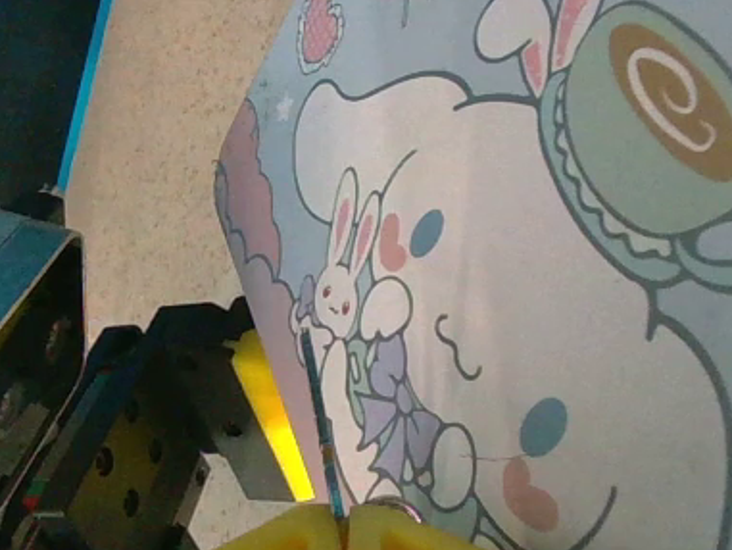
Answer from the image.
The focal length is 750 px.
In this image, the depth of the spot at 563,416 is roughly 0.099 meters.
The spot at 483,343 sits 0.114 meters from the camera.
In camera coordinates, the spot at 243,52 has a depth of 0.356 meters.
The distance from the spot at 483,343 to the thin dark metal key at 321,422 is 0.047 meters.
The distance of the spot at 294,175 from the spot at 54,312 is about 0.063 meters.
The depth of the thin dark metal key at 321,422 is 0.148 meters.
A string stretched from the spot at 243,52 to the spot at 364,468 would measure 0.270 meters.
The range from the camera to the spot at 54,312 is 0.137 meters.
